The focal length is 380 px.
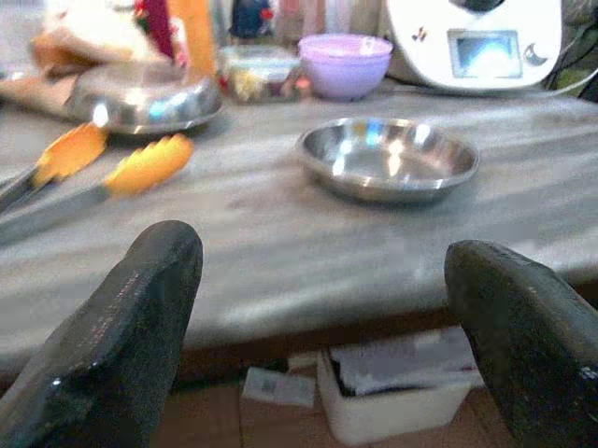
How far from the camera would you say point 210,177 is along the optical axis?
351mm

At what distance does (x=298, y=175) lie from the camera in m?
0.360

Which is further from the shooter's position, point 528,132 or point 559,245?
point 528,132

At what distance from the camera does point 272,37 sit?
0.712 metres

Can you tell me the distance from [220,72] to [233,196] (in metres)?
0.317

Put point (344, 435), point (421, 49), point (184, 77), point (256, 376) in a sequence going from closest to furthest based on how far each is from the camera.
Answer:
point (184, 77) → point (421, 49) → point (344, 435) → point (256, 376)

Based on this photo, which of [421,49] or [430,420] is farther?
[430,420]

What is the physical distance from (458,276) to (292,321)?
13.9 centimetres

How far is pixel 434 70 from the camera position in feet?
1.980

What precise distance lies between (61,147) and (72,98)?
0.348 ft

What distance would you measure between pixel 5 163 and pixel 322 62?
40.2cm

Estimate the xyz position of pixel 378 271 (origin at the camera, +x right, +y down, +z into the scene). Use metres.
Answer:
(0.048, 0.032, 0.247)

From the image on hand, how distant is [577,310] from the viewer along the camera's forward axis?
0.063 meters

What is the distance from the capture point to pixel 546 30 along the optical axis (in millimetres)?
631

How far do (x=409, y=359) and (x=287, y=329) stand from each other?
23.30 inches

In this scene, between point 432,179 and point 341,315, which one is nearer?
point 341,315

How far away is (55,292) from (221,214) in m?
0.122

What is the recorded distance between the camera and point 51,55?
47.2 cm

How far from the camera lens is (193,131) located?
17.96 inches

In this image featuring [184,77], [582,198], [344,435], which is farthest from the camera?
[344,435]

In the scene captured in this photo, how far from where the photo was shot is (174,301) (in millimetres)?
78

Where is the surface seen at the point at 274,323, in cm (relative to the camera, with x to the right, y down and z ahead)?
(-1.7, 5.8, 21.6)

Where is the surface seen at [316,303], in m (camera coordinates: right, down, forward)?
(0.007, 0.048, 0.223)
